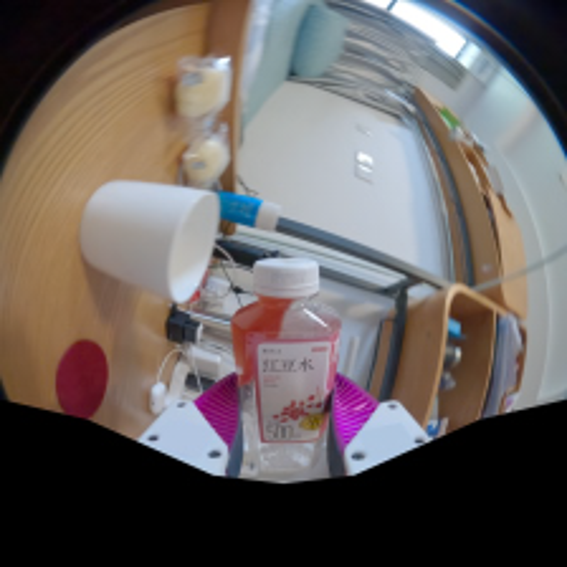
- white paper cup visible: Y
